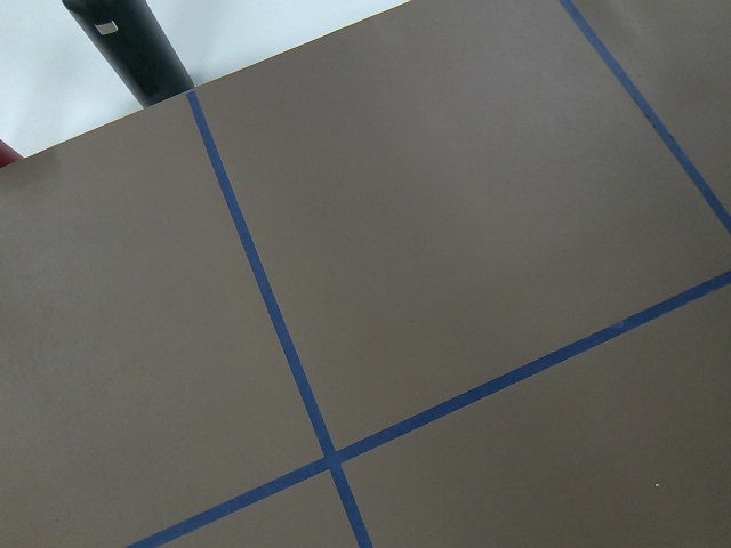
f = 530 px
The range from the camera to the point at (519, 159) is 0.51 m.
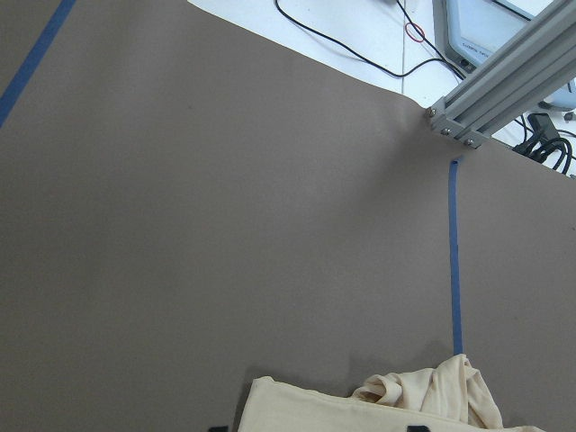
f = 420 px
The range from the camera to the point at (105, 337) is 0.27 m.
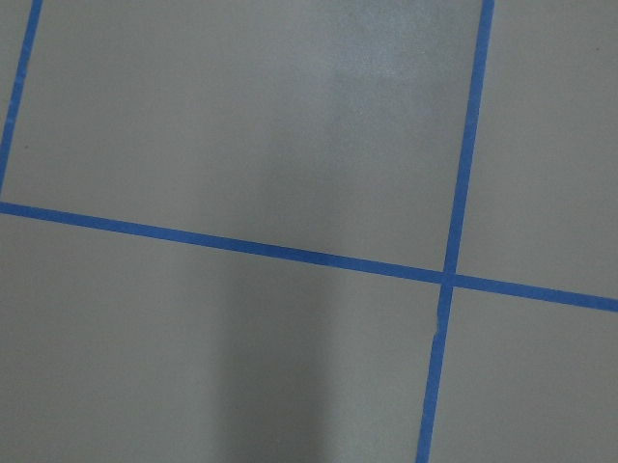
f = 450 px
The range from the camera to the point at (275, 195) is 0.38 m.
